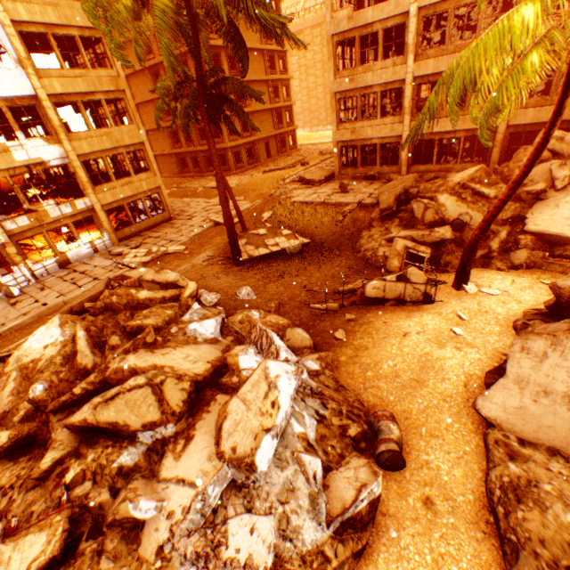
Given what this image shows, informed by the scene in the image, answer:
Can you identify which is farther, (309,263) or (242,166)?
(242,166)

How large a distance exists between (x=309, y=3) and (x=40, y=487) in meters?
87.2

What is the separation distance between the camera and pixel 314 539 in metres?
3.75

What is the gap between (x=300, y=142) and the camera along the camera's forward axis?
175 feet

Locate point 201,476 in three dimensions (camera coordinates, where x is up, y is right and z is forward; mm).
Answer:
(-2815, -1221, 4180)

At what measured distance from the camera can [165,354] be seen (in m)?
6.49

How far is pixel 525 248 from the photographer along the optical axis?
425 inches

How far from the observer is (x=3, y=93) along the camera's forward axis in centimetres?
1389

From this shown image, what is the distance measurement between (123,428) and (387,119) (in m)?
21.2

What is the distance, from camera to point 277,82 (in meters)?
38.2

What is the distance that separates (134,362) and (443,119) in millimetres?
20173

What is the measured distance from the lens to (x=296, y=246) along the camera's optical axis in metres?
14.0

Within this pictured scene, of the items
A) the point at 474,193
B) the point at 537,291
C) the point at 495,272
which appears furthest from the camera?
the point at 474,193

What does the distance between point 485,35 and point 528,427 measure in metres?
7.70

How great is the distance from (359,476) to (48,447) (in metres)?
5.78

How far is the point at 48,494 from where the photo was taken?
14.8 feet

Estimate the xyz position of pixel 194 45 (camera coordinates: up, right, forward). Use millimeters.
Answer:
(9066, -3427, 10805)

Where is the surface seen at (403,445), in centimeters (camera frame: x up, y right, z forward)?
(-297, 218, 527)

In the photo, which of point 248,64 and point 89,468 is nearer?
point 89,468

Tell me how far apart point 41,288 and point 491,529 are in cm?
1904

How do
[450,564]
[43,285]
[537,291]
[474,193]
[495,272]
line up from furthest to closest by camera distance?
[43,285]
[474,193]
[495,272]
[537,291]
[450,564]

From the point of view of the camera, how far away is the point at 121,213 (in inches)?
1035

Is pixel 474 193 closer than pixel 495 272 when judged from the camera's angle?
No
